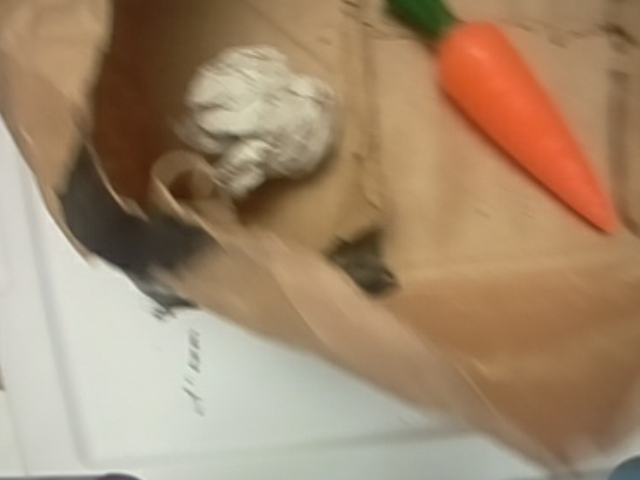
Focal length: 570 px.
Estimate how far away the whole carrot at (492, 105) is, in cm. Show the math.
Actual span ≈ 2.8 cm
Endpoints: (471, 123), (532, 74)
Apparent span = √((532 - 471)² + (123 - 74)²) = 78 px
Depth = focal length × actual span / apparent span = 570 × 2.8 / 78 = 20.5 cm
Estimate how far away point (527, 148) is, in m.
0.21
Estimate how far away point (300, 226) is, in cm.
22.5
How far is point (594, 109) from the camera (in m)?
0.22
